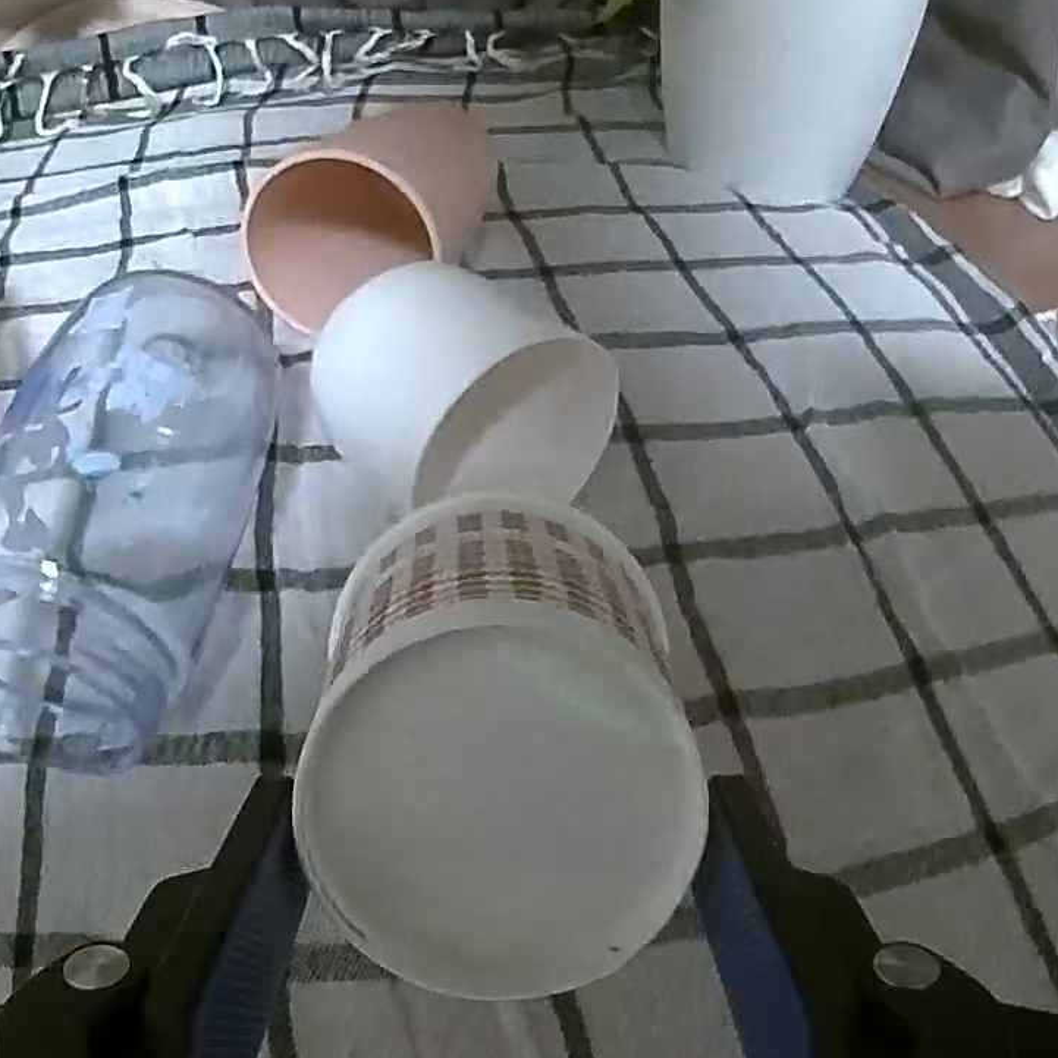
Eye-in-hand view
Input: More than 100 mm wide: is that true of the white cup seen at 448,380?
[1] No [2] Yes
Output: 1
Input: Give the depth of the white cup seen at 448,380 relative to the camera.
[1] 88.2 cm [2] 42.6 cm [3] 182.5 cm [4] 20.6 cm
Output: 4
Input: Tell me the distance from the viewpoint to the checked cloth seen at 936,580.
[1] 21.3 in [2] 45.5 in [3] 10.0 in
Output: 3
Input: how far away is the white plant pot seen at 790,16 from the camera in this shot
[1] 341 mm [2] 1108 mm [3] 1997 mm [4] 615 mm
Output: 1
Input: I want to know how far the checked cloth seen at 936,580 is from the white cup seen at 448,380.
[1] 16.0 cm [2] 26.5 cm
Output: 1
